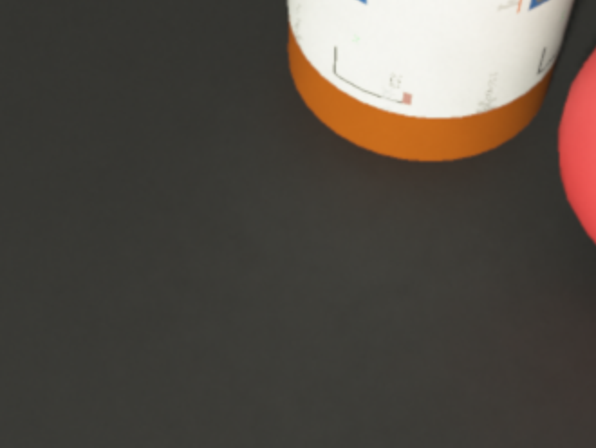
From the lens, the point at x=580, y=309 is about 249 mm away.
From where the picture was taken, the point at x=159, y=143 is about 270 mm away.
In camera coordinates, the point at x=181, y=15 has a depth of 291 mm.
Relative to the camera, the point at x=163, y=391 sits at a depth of 237 mm.
